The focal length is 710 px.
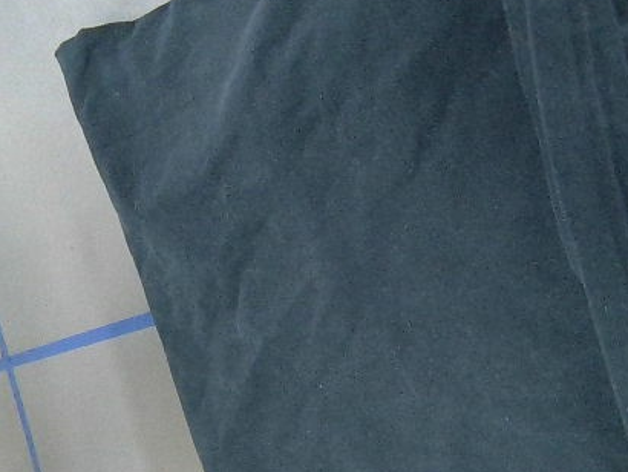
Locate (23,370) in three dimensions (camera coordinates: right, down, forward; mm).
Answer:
(-235, 109, 580)

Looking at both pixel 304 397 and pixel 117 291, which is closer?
pixel 304 397

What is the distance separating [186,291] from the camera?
443 mm

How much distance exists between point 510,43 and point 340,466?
0.761 feet

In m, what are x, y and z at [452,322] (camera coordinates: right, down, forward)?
(0.066, 0.041, 0.331)

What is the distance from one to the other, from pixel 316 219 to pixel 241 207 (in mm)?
54

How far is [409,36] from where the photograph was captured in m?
0.328

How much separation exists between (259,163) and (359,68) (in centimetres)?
8.1

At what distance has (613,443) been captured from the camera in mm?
289

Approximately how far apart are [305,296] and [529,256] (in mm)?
129

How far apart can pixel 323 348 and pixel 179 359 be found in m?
0.112

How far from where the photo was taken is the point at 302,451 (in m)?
0.396

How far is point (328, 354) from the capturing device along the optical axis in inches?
14.87

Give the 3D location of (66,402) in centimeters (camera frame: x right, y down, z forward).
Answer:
(-19.0, 12.8, 54.8)

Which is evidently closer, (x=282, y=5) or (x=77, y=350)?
(x=282, y=5)

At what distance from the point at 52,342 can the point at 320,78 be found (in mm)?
321

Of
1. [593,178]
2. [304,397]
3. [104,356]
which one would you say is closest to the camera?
[593,178]

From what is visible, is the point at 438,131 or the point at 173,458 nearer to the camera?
the point at 438,131

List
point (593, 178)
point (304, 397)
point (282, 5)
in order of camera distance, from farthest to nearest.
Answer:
1. point (304, 397)
2. point (282, 5)
3. point (593, 178)

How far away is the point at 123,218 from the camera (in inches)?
18.32

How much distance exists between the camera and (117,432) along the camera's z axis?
513 mm

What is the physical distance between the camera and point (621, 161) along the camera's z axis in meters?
0.268

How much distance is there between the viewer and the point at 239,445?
42.1cm
